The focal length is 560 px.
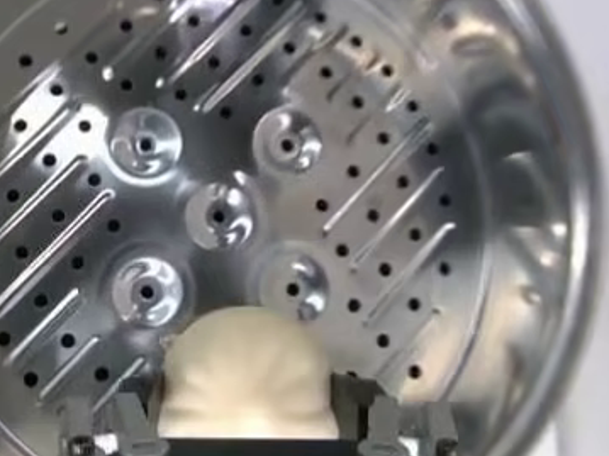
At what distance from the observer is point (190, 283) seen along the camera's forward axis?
26.8cm

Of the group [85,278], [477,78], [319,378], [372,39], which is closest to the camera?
[319,378]

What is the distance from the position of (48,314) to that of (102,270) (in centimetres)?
3.3

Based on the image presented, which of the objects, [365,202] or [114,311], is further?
[365,202]

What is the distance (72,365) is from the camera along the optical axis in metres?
0.25

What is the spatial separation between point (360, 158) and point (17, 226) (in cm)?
17.4

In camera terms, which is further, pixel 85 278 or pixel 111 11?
pixel 111 11

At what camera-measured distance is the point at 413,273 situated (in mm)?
292

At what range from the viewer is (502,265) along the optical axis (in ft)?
0.93

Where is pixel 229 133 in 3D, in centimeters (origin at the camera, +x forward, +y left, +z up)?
(28.5, 3.9, 4.8)

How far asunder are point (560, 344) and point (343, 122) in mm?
144

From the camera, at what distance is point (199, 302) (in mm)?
268

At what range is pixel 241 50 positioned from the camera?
0.29m

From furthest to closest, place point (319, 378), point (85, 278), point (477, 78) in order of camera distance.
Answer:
point (477, 78)
point (85, 278)
point (319, 378)

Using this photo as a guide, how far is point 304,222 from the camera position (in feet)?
0.94

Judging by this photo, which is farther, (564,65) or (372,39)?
(372,39)

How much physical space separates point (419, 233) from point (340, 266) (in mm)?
44

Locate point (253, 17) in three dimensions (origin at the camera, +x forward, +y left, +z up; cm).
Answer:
(29.9, 2.8, 11.0)

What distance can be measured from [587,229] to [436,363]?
0.09 m

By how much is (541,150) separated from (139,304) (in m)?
0.19

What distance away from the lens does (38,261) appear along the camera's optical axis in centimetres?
25.4

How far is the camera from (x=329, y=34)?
1.008ft

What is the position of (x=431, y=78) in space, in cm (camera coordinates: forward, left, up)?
(30.8, -6.4, 7.7)
